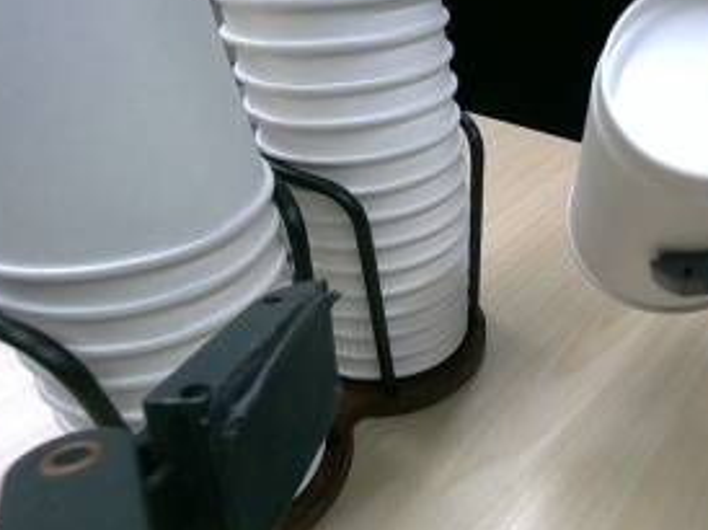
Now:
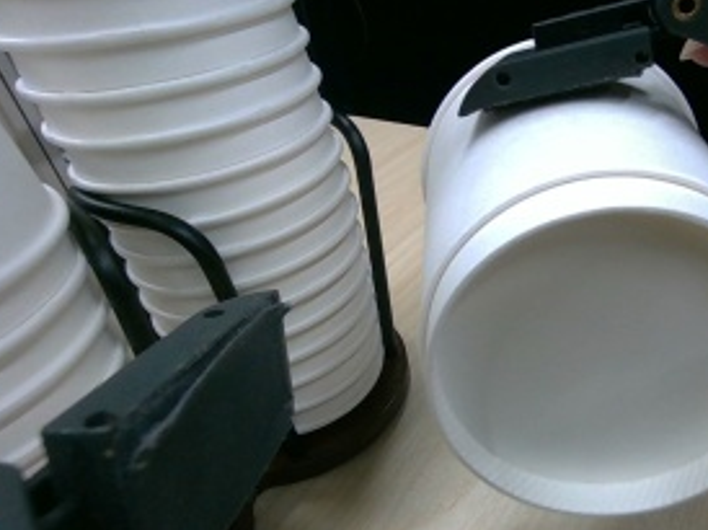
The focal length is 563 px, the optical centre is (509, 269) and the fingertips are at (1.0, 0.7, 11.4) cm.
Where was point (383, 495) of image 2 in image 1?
[460, 436]
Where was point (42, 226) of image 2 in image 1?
[259, 189]
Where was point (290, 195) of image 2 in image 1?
[423, 178]
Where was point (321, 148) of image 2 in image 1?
[450, 143]
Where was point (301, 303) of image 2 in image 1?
[417, 267]
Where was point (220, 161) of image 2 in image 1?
[379, 146]
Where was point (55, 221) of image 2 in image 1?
[266, 186]
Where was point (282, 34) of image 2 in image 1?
[436, 49]
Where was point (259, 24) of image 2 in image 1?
[422, 41]
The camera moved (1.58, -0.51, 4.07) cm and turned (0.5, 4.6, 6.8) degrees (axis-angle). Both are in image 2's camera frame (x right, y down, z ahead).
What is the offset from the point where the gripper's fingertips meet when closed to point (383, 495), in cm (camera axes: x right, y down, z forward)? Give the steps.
Match in image 1: (460, 436)
Lens distortion: small
With the camera's turn undone = (460, 436) rotated by (-0.5, -4.6, -6.8) degrees = (435, 450)
Shift in x = 435 − 383 = 52 px
Pixels from centre = 435 − 509 = -74 px
Depth = (focal length × move right − pixels from centre × move ahead) ÷ shift = (563 × 1.58 − (-74) × 4.07) ÷ 52 = (889.54 − (-301.18)) ÷ 52 = 1190.72 ÷ 52 = 22.9 cm
Right of the camera = (x − centre x) × depth ÷ focal length = (383 − 509) × 22.9 ÷ 563 = -5.1 cm
Down from the camera = (y − centre y) × depth ÷ focal length = (495 − 269) × 22.9 ÷ 563 = 9.2 cm
From the fingertips = (right, down, depth) − fingertips = (-5.1, 9.2, 22.9) − (1.0, 0.7, 11.4) = (-6.1, 8.5, 11.5) cm
Would the fingertips close on that exact spot? no
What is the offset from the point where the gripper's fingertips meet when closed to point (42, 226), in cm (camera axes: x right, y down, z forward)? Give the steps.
Match in image 1: (259, 189)
Lens distortion: small
With the camera's turn undone = (259, 189) rotated by (-0.5, -4.6, -6.8) degrees = (195, 225)
Shift in x = 195 − 42 = 153 px
Pixels from centre = 195 − 509 = -314 px
Depth = (focal length × move right − pixels from centre × move ahead) ÷ shift = (563 × 1.58 − (-314) × 4.07) ÷ 153 = (889.54 − (-1277.98)) ÷ 153 = 2167.52 ÷ 153 = 14.2 cm
Right of the camera = (x − centre x) × depth ÷ focal length = (42 − 509) × 14.2 ÷ 563 = -11.8 cm
Down from the camera = (y − centre y) × depth ÷ focal length = (226 − 269) × 14.2 ÷ 563 = -1.1 cm
From the fingertips = (right, down, depth) − fingertips = (-11.8, -1.1, 14.2) − (1.0, 0.7, 11.4) = (-12.8, -1.8, 2.8) cm
Would the fingertips close on that exact spot? no
